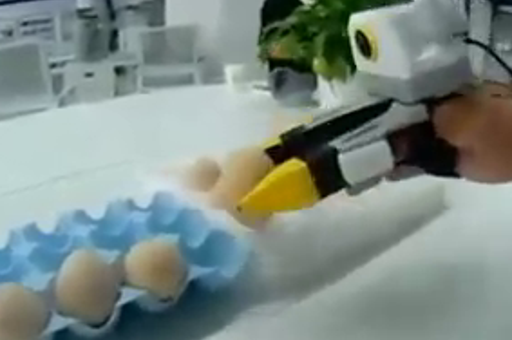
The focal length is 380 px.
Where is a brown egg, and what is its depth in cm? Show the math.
Pixel: (156, 264)
Edges: (125, 269), (187, 269)
Apparent size = 187 - 125 = 62 px
True size ~ 3.8 cm
Depth = focal length * true size / apparent size = 380 * 3.8 / 62 = 23.3 cm
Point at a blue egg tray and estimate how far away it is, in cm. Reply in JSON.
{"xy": [31, 254], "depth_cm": 24.1}
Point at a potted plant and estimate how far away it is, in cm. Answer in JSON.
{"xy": [313, 37], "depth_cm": 78.7}
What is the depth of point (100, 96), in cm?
237.8
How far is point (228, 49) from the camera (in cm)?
314.0
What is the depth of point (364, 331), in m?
0.25
